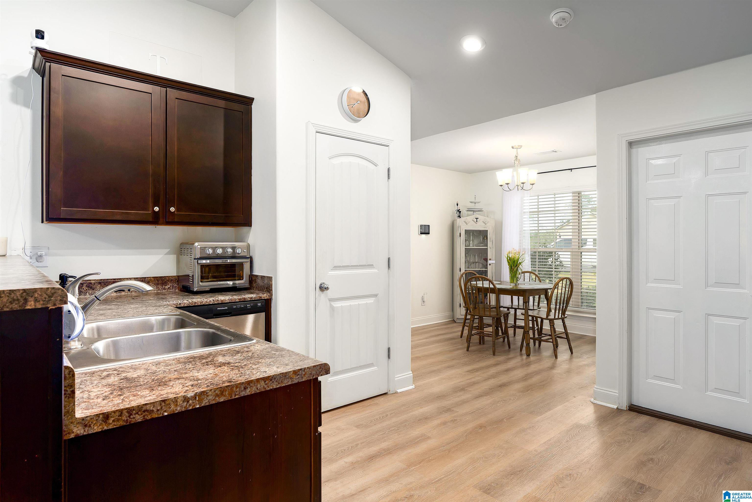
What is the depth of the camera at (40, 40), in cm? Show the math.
Endpoints: (34, 29), (34, 49)
Actual size ≈ 10.9 cm
Size in the image = 49 − 29 = 20 px
Focal length ≈ 420 px
Distance from the camera = focal length × actual size ÷ size in the image = 420 × 10.9 ÷ 20 = 228.9 cm
